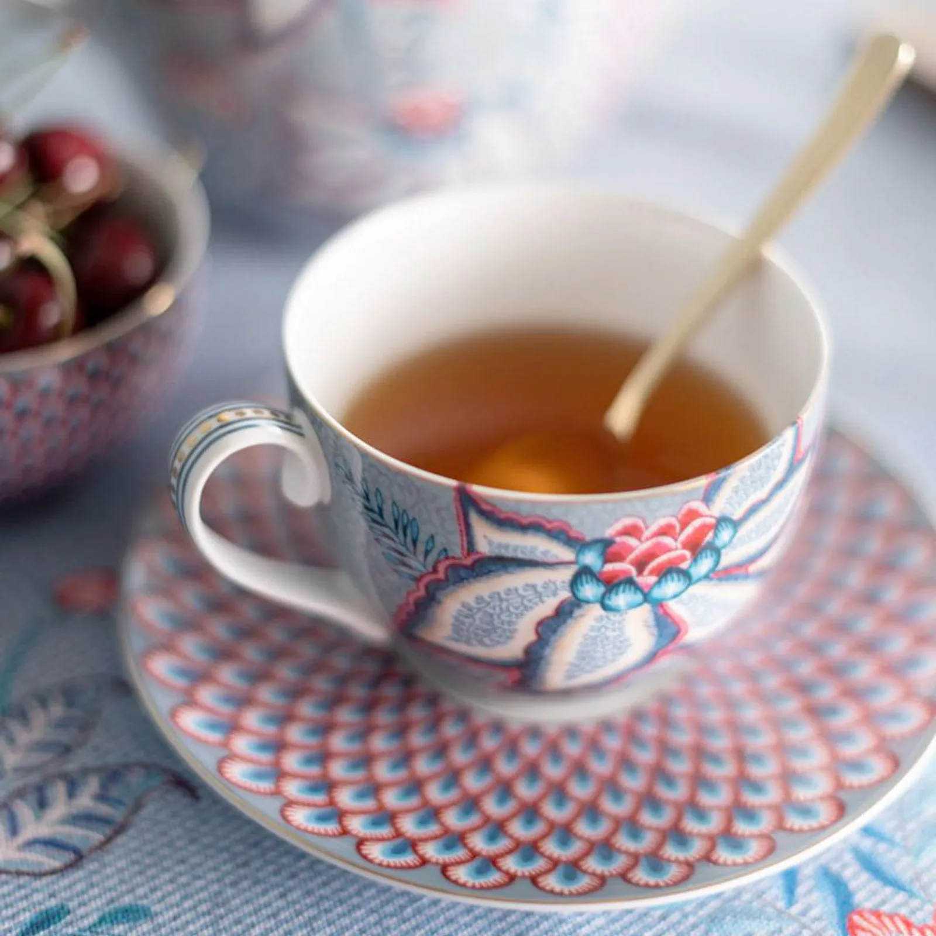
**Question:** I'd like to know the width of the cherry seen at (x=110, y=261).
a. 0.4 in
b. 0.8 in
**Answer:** b. 0.8 in

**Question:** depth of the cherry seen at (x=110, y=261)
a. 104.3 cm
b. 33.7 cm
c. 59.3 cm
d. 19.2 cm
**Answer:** b. 33.7 cm

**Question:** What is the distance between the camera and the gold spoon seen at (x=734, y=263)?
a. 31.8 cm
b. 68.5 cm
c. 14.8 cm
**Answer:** a. 31.8 cm

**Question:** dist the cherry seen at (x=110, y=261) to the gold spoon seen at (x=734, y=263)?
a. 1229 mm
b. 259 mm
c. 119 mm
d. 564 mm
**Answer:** c. 119 mm

